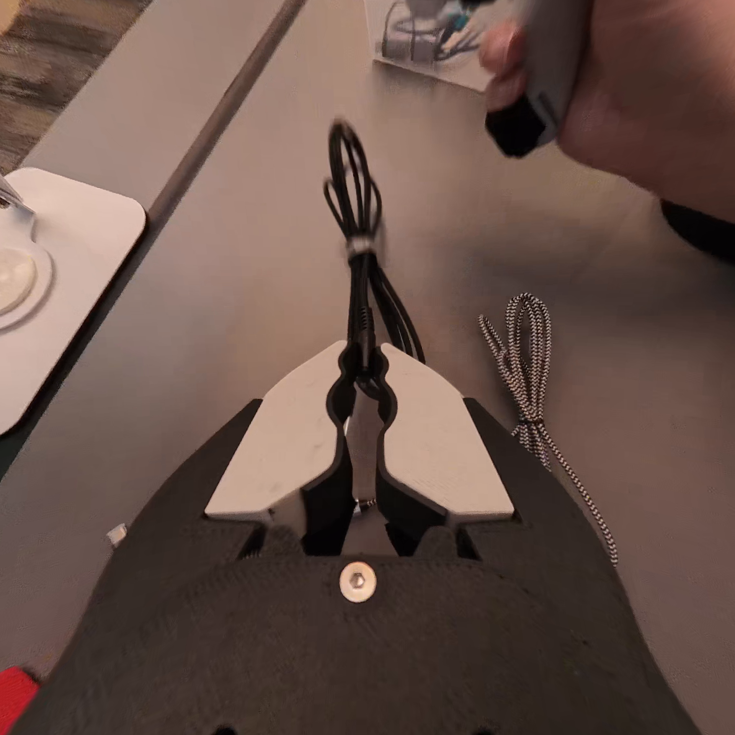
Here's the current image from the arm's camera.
The additional distance from the camera to point x=458, y=170, beyond point x=290, y=507, is 201 mm.
Along the camera's viewing axis, the grey worktop at x=238, y=278 is 253 mm out.
The Euclidean distance from the grey worktop at x=238, y=278 to point x=374, y=74 measures 246 mm.
The estimated depth of point x=176, y=348 from the camera is 240 mm.
The distance between the lens and point x=641, y=118 is 150 mm.
